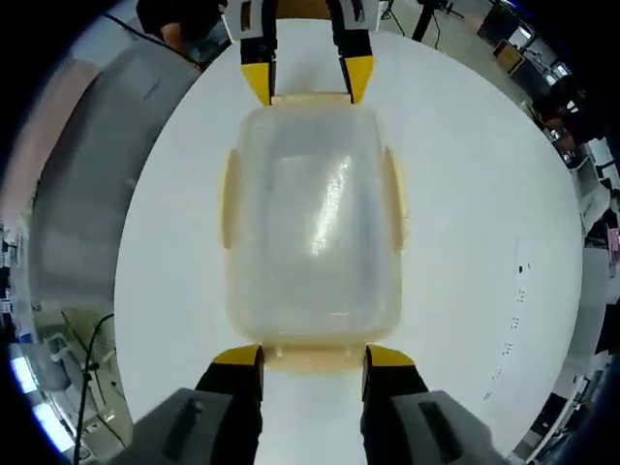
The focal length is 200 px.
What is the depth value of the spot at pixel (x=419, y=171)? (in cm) 19.8 centimeters.
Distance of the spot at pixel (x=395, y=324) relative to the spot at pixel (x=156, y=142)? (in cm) 39.2 centimeters.
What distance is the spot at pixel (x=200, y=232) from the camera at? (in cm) 19.4 centimeters.
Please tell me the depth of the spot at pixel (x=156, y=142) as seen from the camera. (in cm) 20.7 centimeters.
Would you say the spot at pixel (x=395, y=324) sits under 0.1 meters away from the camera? Nope.
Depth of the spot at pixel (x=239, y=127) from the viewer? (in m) 0.205 meters.
